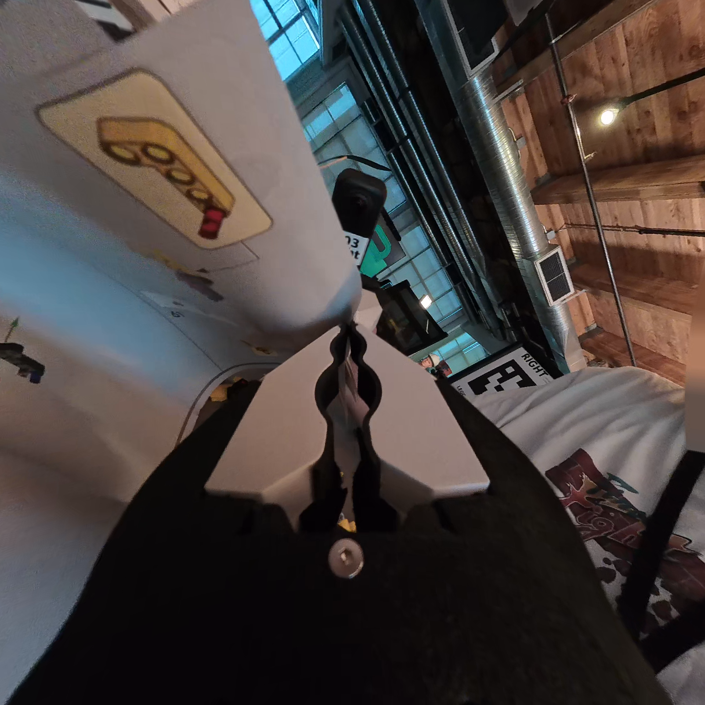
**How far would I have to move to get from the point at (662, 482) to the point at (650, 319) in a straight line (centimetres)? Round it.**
471 cm

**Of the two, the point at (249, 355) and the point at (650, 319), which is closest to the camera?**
the point at (249, 355)

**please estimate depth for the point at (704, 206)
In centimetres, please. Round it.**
244 cm

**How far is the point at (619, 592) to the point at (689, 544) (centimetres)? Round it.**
7 cm

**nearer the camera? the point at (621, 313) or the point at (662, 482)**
the point at (662, 482)

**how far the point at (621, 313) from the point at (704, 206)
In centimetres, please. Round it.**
99 cm

